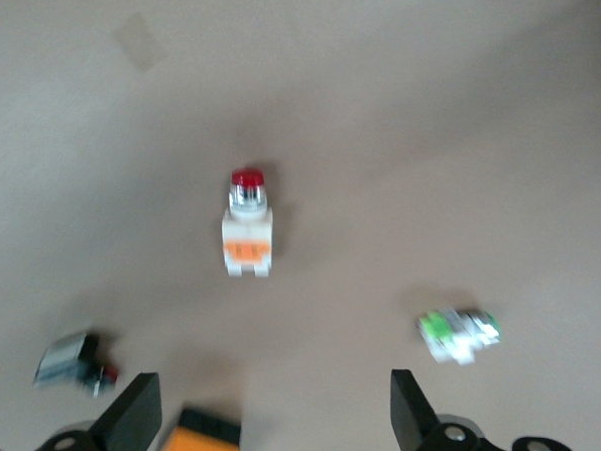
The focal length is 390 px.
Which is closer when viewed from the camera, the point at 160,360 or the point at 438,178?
the point at 438,178

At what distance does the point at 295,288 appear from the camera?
345 millimetres

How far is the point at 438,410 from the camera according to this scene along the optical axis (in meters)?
0.426

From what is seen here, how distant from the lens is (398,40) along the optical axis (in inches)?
10.19

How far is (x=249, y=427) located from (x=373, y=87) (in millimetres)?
371

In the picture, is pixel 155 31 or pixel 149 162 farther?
pixel 149 162

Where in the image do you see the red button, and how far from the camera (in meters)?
[248,224], 0.287 meters

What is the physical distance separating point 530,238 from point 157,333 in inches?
13.53

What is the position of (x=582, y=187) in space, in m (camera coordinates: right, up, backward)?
(0.227, 0.031, -0.311)

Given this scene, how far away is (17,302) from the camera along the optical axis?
1.118ft

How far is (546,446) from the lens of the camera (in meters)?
0.093

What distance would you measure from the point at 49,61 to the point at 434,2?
0.252m

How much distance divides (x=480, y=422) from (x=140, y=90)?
478mm

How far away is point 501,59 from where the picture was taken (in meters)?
0.266

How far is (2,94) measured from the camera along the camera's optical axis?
265mm

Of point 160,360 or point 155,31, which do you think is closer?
point 155,31

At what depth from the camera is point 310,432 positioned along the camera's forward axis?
0.434 meters

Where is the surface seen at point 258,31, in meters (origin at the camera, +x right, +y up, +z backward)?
(-0.027, 0.125, -0.253)
